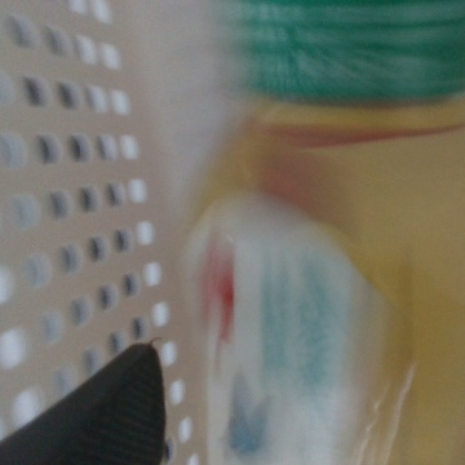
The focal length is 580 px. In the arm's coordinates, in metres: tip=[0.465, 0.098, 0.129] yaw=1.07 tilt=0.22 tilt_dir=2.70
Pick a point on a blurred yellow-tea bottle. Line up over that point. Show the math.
Blurred yellow-tea bottle: pixel (424, 260)
Spot straight below the gripper: (336, 290)
Offset right in the image ~ 0.032 m
Offset up in the image ~ 0.005 m
Image right, in the arm's axes = (cos(yaw), sin(yaw)) = (cos(1.07), sin(1.07)) = (0.480, 0.877)
Image up, in the arm's axes = (-sin(yaw), cos(yaw)) = (-0.877, 0.480)
Move = offset right * image right + offset up * image up = 0.032 * (0.480, 0.877) + 0.005 * (-0.877, 0.480) = (0.011, 0.030) m
Goal = tip + move = (0.465, 0.098) + (0.011, 0.030) = (0.476, 0.128) m
Distance to move = sqrt(0.011**2 + 0.030**2) = 0.032 m
Lined up before the move (within 0.02 m)? 0.032 >= 0.02, so no
